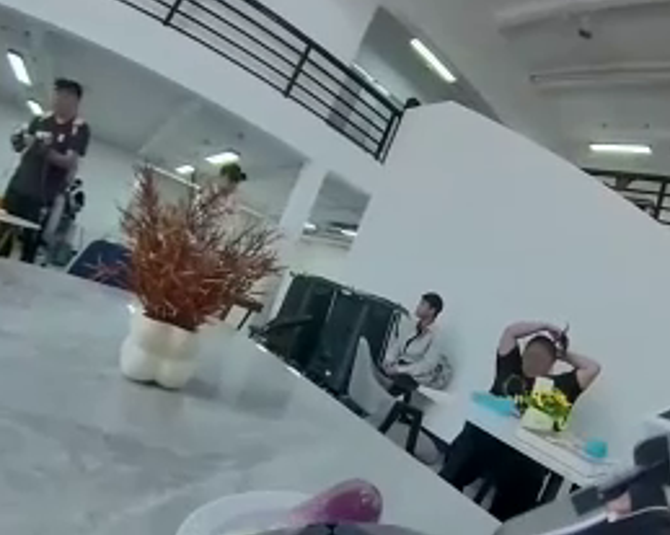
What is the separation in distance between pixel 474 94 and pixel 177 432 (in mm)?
6703

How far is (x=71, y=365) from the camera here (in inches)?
15.07

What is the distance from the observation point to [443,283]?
3.61m

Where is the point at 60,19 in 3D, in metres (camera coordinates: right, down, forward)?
(-2.370, -2.306, 2.849)

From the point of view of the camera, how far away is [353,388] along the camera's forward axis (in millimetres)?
1643

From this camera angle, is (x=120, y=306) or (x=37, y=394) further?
(x=120, y=306)

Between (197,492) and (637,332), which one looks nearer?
(197,492)

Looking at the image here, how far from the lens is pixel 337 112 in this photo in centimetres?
470.9

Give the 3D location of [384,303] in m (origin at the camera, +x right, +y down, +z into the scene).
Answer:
(0.422, 0.305, 3.330)

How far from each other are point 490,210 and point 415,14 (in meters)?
3.37

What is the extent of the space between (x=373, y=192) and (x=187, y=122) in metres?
2.55

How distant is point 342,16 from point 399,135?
1.64m

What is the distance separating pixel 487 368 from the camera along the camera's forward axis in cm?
299.5

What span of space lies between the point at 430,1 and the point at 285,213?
377.1 centimetres

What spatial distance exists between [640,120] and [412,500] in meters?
8.31

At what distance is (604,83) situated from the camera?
5628 mm

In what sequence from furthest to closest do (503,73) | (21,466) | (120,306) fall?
(503,73) → (120,306) → (21,466)

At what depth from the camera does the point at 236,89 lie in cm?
385.7

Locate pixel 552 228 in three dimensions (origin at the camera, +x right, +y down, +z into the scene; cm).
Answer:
(174.1, -35.2, 297.3)

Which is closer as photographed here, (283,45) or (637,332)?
(637,332)

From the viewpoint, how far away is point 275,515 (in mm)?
255

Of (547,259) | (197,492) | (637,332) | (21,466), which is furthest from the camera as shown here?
(547,259)

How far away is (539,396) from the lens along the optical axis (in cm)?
131.1
